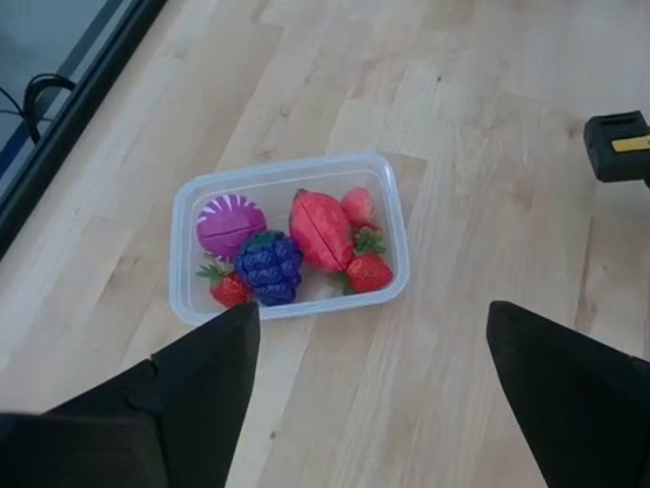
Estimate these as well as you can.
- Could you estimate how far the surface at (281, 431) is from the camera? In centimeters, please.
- Its depth is about 32.2 cm.
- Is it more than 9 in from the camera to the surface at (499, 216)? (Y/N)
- Y
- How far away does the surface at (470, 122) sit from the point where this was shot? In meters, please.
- I'd estimate 0.404 m.
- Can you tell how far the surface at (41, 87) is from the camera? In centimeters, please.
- About 133.3 cm from the camera.
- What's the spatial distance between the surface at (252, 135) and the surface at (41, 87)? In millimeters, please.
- Just about 1242 mm.
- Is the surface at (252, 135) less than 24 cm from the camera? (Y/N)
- N
